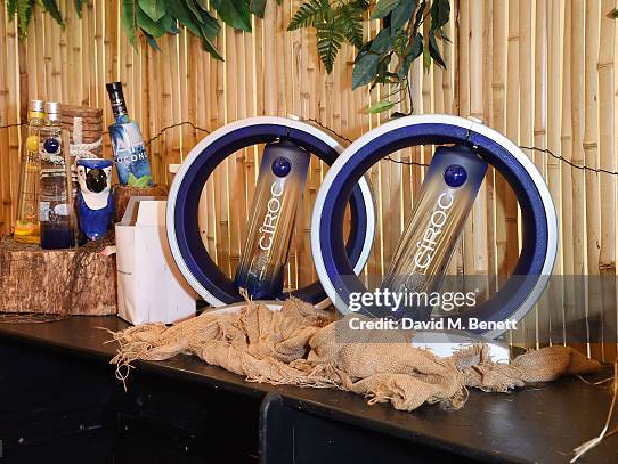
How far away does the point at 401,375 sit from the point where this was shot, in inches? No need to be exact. approx. 85 in
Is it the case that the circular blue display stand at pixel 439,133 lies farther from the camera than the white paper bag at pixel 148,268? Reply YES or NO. NO
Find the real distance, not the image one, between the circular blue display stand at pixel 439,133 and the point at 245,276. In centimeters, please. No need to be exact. approx. 56 cm
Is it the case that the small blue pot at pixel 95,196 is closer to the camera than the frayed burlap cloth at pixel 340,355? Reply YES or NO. NO
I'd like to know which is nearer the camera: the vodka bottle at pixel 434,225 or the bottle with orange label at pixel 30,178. the vodka bottle
